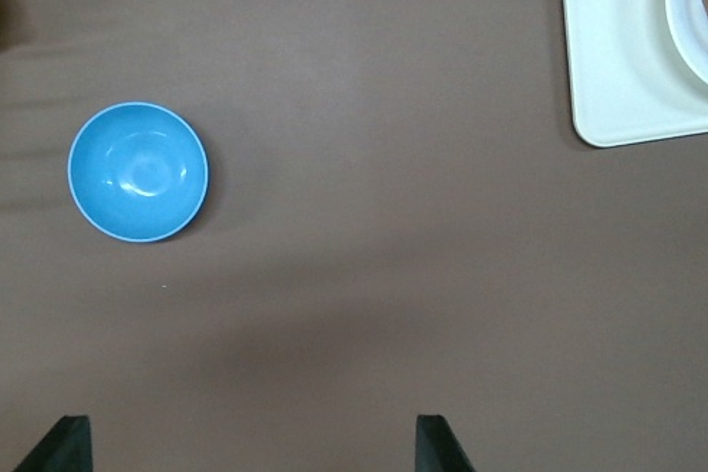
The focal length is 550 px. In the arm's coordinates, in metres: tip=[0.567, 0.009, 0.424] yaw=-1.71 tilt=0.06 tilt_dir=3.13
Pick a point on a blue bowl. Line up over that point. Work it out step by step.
Blue bowl: at (138, 171)
Where the gripper would land: (277, 217)
Offset right in the image ≈ -0.143 m
Offset up in the image ≈ 0.054 m
Image right, in the arm's axes = (cos(yaw), sin(yaw)) = (cos(-1.71), sin(-1.71)) = (-0.139, -0.990)
Image up, in the arm's axes = (-sin(yaw), cos(yaw)) = (0.990, -0.139)
Move = offset right * image right + offset up * image up = -0.143 * (-0.139, -0.990) + 0.054 * (0.990, -0.139) = (0.073, 0.134) m
New position = tip + move = (0.567, 0.009) + (0.073, 0.134) = (0.640, 0.143) m
Distance to move = sqrt(0.073^2 + 0.134^2) = 0.153 m
Lined up before the move (within 0.02 m)? 0.153 >= 0.02, so no
